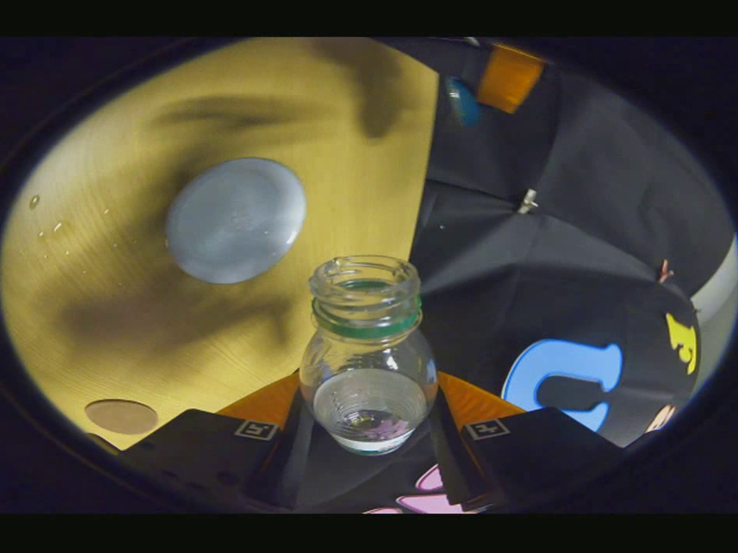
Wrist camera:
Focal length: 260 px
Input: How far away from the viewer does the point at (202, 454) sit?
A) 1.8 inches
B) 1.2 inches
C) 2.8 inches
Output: A
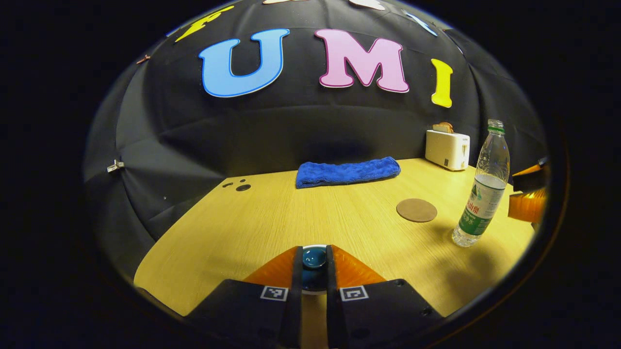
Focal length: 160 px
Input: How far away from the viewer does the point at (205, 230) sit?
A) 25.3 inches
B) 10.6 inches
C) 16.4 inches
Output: B
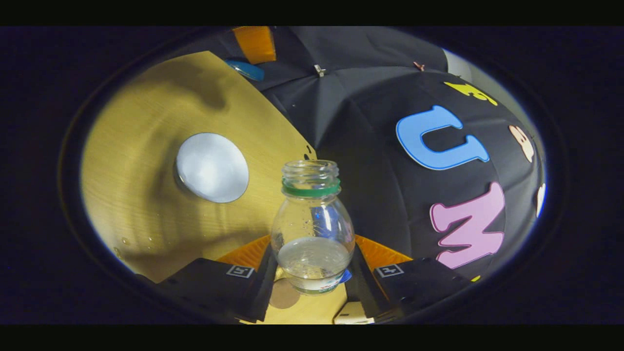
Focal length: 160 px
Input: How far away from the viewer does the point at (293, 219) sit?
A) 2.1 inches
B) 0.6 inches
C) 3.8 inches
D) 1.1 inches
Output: C
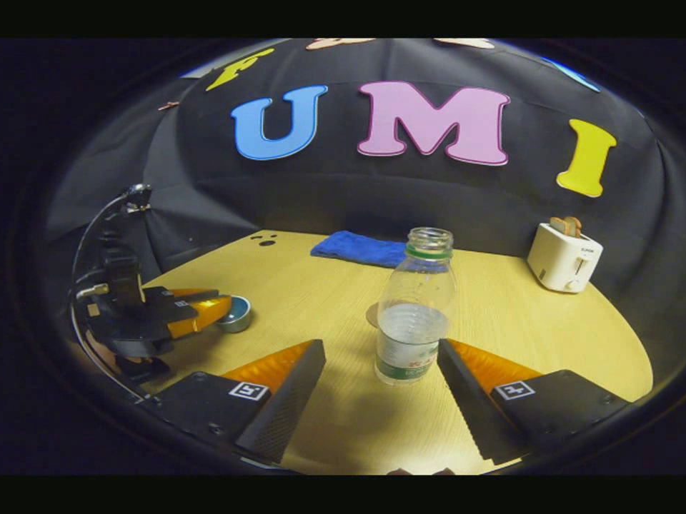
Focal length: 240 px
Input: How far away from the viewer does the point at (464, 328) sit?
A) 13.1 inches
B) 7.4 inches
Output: A
